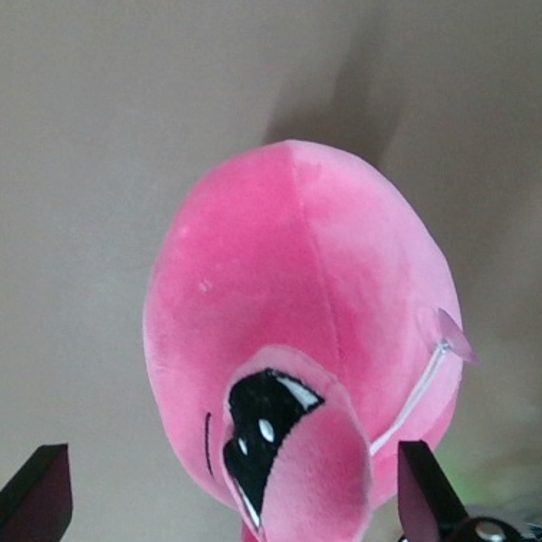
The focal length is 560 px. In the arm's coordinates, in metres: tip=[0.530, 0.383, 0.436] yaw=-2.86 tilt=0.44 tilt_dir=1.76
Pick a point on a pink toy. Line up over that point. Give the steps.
Pink toy: at (306, 347)
Going straight down, the gripper lands at: (236, 428)
Offset right in the image ≈ 0.022 m
Offset up in the image ≈ 0.009 m
Image right, in the arm's axes = (cos(yaw), sin(yaw)) = (cos(-2.86), sin(-2.86)) = (-0.961, -0.278)
Image up, in the arm's axes = (-sin(yaw), cos(yaw)) = (0.278, -0.961)
Move = offset right × image right + offset up × image up = 0.022 × (-0.961, -0.278) + 0.009 × (0.278, -0.961) = (-0.019, -0.015) m
Target = tip + move = (0.530, 0.383) + (-0.019, -0.015) = (0.511, 0.368) m
Distance to move = √((-0.019)² + (-0.015)²) = 0.024 m
Lined up to begin with (within 0.02 m)? 0.024 ≥ 0.02, so no
